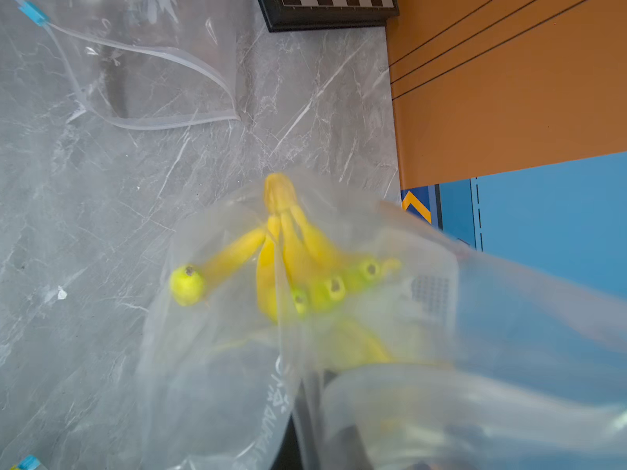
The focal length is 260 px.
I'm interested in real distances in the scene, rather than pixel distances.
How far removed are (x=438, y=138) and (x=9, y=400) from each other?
71.6 cm

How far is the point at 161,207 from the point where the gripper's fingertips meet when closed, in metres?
0.32

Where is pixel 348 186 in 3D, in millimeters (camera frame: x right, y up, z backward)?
(71, 91, -519)

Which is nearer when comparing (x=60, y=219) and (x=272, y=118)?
(x=60, y=219)

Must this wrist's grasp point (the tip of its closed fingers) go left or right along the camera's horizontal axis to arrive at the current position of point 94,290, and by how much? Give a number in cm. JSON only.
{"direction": "left", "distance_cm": 24.8}

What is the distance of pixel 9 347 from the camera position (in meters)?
0.27

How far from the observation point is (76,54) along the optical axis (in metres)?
0.30

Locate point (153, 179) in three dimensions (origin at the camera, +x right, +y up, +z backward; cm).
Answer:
(-20.0, 6.5, -33.6)

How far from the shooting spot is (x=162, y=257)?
1.119 feet

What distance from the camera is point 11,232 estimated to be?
0.27m

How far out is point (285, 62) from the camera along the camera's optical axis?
443 millimetres

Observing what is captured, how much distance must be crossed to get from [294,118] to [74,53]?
278mm

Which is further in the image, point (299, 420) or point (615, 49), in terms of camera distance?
point (615, 49)

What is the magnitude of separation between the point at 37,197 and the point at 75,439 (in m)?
0.24

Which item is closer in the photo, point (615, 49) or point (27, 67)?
point (27, 67)

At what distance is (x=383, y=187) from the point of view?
0.58 m

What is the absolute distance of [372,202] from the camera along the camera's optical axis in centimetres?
55.0

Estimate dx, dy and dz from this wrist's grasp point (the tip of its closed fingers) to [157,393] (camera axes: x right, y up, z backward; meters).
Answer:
(-0.193, -0.132, -0.236)

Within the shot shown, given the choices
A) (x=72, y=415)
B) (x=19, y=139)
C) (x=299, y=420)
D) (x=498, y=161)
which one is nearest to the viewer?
(x=299, y=420)

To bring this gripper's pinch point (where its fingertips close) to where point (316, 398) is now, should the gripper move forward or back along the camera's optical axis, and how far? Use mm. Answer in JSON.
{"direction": "back", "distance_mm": 19}

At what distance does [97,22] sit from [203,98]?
0.409 feet

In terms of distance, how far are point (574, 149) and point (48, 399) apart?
732 millimetres

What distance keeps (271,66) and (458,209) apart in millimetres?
439

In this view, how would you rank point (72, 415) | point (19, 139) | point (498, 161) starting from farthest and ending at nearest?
point (498, 161)
point (72, 415)
point (19, 139)

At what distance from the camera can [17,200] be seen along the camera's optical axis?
0.893ft

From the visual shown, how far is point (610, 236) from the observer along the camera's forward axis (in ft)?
1.21

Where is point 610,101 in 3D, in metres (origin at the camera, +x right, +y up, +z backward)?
(0.413, 0.173, -0.347)
